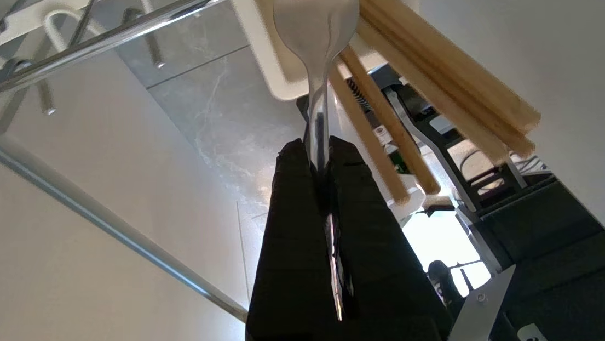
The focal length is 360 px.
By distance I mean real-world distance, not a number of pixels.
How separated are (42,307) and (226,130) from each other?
0.677 meters

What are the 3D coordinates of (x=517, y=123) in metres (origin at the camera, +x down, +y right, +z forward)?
(-0.017, 0.076, 0.128)

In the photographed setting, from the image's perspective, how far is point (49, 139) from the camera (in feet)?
1.361

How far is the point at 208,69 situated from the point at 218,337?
0.568m

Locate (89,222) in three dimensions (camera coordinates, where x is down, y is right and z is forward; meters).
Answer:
(0.063, -0.258, 0.421)

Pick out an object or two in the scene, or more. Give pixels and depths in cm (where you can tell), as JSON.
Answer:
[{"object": "silver fork", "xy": [315, 27], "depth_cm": 11.7}, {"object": "wooden chopsticks", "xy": [432, 98]}]

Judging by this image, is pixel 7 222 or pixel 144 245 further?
pixel 144 245

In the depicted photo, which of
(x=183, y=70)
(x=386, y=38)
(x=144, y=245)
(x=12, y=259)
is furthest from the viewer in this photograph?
(x=183, y=70)

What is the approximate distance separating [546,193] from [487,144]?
0.361 m

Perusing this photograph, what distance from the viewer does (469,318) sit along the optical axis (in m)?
0.355

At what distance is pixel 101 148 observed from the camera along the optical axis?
0.510 metres

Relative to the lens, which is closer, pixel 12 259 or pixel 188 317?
pixel 12 259

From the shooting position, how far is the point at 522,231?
40.2 cm

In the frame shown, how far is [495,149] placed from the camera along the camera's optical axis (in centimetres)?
13.8

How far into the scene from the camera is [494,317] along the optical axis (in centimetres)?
33.8

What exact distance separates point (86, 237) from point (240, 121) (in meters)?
0.583

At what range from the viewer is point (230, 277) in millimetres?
775

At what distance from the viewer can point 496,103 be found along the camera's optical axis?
0.132 meters
